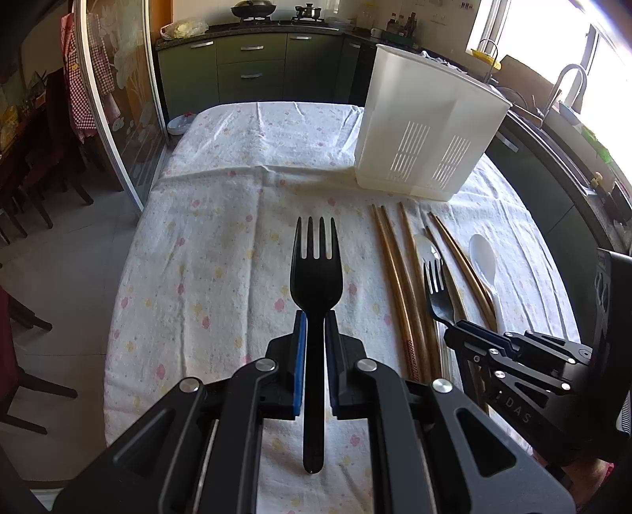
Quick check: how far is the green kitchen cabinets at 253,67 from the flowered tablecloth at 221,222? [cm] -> 166.1
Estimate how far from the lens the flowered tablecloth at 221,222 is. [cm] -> 22.0
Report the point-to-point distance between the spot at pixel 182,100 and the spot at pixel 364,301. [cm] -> 185.5
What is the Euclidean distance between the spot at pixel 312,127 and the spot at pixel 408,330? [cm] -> 31.6
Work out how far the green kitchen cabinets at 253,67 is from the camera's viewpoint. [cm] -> 124.2
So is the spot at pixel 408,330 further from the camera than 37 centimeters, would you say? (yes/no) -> No.
